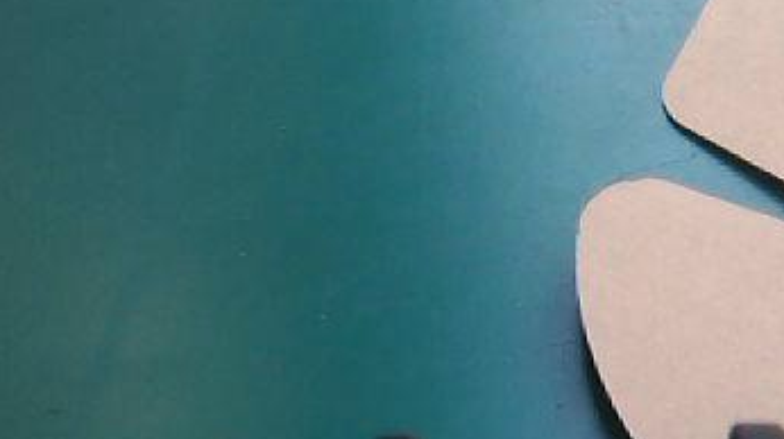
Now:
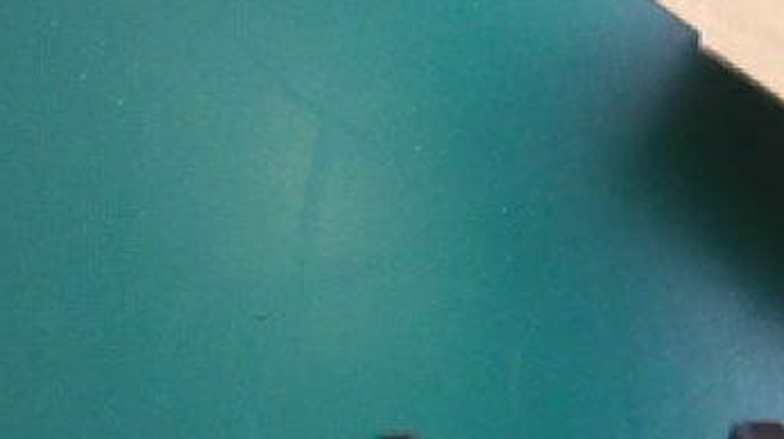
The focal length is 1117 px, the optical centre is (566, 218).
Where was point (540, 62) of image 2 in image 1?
[374, 184]
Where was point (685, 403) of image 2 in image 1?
out of view
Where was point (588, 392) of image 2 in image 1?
out of view
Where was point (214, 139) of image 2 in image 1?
[32, 233]
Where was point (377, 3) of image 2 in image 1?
[220, 119]
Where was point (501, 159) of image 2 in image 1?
[326, 270]
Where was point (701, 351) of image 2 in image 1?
out of view
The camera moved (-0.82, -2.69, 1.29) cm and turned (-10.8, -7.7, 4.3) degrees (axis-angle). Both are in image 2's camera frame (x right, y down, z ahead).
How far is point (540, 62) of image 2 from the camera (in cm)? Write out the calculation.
Same point in image 1: (374, 184)
Lens distortion: small
Corrected for the turn = (374, 184) rotated by (10.8, 7.7, -4.3) degrees = (514, -19)
Disparity in y = -19 - 62 = -81 px
Pixels from centre = -19 - 218 = -237 px
Depth = (focal length * move down - pixels from centre * move ahead) / disparity = (1117 * (-2.69) - (-237) * 1.29) / (-81) = (-3004.73 - (-305.73)) / (-81) = -2699 / (-81) = 33.3 cm
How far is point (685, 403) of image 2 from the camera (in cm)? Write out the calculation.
Same point in image 1: out of view, so can't triangulate
Depth: about 28.0 cm
